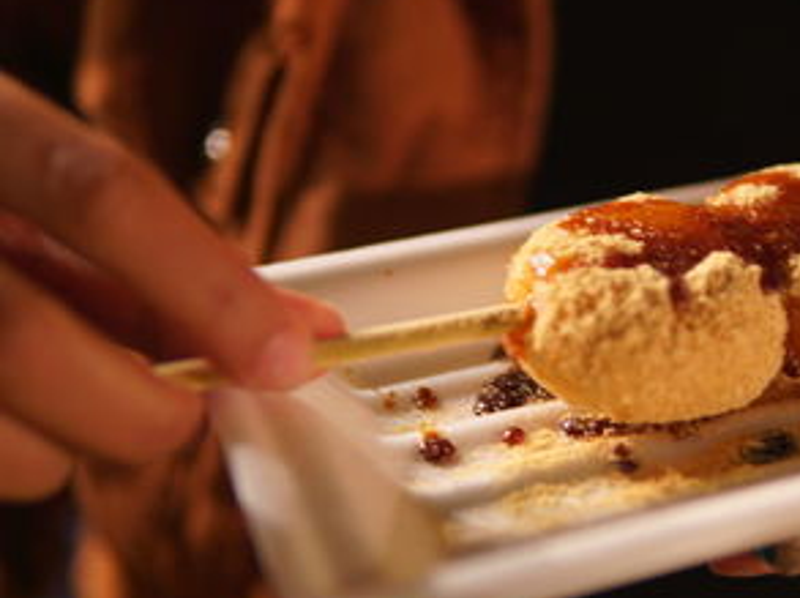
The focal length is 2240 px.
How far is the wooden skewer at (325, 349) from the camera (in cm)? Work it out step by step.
Edges: (159, 377), (525, 315)
Actual span ≈ 6.1 cm
Span in the image = √((525 - 159)² + (377 - 315)²) = 371 px
Depth = focal length × actual span / span in the image = 2240 × 6.1 / 371 = 36.8 cm
